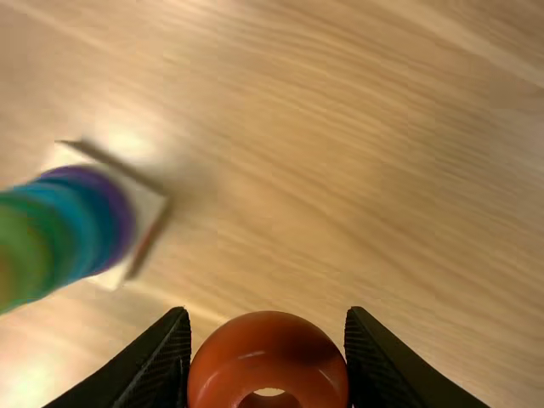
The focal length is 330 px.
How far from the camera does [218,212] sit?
0.847 ft

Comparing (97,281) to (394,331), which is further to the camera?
(394,331)

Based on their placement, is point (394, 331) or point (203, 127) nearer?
point (203, 127)

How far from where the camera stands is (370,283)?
10.59 inches

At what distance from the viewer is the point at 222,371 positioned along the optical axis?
7.4cm

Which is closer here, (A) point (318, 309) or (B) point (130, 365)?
(B) point (130, 365)

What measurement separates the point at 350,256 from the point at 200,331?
14.0cm

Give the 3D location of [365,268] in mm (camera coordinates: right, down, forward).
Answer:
(80, 51, 266)

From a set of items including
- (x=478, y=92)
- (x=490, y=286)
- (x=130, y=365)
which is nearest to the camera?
(x=130, y=365)

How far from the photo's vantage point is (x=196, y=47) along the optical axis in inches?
9.27

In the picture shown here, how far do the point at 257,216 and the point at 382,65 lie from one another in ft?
0.47

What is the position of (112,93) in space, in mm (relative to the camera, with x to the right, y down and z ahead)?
(-114, -82, 242)

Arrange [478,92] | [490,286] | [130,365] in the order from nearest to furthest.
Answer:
1. [130,365]
2. [478,92]
3. [490,286]

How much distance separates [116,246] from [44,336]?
143 mm

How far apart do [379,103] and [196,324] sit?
0.747 ft

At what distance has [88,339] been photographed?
0.28 m

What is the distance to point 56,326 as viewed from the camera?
27.7 centimetres

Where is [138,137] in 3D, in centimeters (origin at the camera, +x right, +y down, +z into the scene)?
(-9.7, -5.1, 24.8)

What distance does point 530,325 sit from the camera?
0.28m

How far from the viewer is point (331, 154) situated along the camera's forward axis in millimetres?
249

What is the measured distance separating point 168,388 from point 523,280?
30.3cm

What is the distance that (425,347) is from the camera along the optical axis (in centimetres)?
28.0

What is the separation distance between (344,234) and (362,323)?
0.610 feet
